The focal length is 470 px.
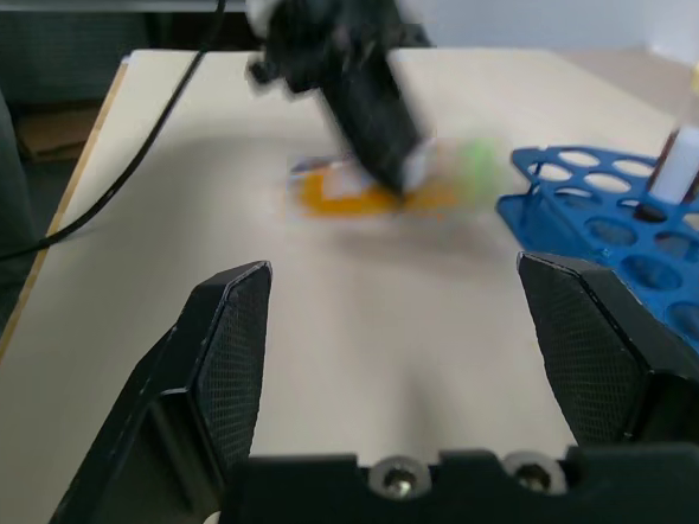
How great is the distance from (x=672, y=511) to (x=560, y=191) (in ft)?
0.894

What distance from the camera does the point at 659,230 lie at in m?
0.250

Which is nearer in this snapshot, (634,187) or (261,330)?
(261,330)

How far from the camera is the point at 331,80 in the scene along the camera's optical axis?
220 mm

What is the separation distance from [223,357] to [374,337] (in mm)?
166

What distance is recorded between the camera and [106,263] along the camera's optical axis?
0.876 ft

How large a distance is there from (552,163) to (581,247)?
0.088 meters

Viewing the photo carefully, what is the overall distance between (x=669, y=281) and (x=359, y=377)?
0.515ft

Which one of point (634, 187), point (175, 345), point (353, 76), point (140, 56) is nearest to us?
point (175, 345)

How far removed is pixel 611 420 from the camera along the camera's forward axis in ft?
0.222

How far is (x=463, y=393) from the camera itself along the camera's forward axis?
21.0 cm

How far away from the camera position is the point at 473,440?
192 millimetres

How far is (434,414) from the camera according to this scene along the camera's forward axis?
20.0 centimetres

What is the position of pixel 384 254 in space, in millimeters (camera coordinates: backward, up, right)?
(-282, 5, 21)

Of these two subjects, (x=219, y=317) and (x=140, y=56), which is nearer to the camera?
(x=219, y=317)

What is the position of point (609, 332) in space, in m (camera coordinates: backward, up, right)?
(-0.068, -0.010, 0.038)

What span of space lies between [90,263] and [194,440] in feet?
0.786

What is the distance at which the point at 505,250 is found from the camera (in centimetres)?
30.0

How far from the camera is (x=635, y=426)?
2.54 inches

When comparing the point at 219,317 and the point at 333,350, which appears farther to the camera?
the point at 333,350

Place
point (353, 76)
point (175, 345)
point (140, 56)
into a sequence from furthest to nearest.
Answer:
1. point (140, 56)
2. point (353, 76)
3. point (175, 345)

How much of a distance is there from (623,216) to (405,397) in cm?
16.3

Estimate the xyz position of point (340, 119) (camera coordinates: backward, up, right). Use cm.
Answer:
(-22.9, 7.0, -0.4)
